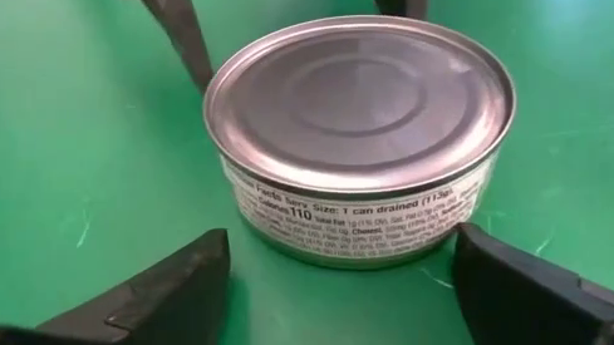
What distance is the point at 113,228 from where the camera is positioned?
0.415 ft

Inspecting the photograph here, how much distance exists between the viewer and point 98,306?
6.4 cm

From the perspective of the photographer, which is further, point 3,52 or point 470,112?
point 3,52

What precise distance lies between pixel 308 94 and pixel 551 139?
0.086 m

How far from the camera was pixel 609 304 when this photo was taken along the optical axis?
0.213 ft

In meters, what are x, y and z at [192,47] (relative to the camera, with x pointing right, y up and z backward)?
(-0.044, 0.048, -0.155)

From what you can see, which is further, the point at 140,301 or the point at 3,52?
the point at 3,52

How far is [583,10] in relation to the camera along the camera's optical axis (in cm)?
19.1

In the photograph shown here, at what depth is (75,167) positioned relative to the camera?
148 mm

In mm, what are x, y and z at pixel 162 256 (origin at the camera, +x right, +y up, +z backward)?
(-42, -25, -118)

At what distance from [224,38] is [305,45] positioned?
3.67 inches

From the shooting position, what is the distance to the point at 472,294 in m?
0.093

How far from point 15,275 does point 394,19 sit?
13.9 centimetres

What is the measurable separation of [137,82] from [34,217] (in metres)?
0.076

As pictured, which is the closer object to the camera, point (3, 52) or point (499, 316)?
point (499, 316)

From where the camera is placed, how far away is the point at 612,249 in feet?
0.347

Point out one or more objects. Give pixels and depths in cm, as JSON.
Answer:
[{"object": "tin", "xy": [360, 137], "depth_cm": 9.6}]

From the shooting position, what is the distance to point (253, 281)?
109 mm
